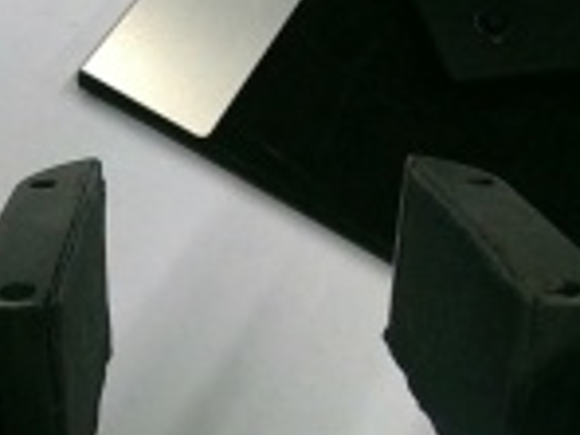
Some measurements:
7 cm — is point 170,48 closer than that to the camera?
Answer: no
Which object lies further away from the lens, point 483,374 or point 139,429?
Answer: point 139,429
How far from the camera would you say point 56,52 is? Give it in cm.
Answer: 17.2 cm
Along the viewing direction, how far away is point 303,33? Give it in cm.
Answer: 18.7 cm
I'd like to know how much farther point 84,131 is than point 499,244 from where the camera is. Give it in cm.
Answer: 7.5 cm
